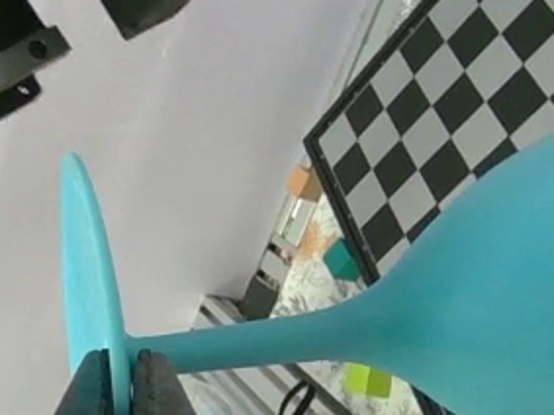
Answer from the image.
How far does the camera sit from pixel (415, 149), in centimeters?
68.8 cm, roughly.
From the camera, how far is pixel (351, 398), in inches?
I'd estimate 27.9 in.
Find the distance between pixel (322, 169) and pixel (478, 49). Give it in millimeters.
My estimate is 173 mm.
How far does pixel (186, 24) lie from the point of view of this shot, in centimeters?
Looks like 77.8 cm.
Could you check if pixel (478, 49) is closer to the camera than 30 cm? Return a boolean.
False
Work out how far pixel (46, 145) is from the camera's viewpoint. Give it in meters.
Looks like 0.743 m.
